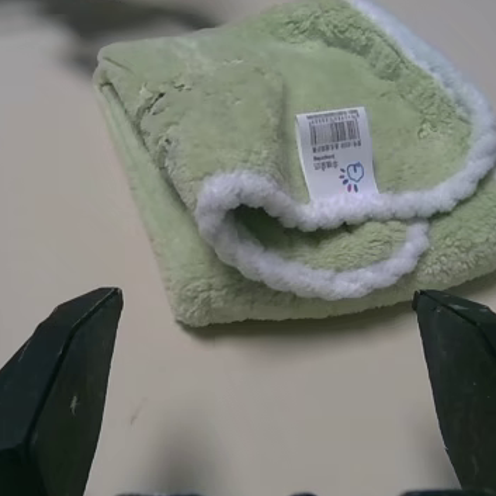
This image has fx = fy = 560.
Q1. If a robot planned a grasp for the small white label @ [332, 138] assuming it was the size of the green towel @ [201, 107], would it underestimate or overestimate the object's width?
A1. overestimate

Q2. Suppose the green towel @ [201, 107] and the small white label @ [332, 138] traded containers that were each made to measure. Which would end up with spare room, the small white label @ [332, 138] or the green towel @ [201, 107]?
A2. the small white label

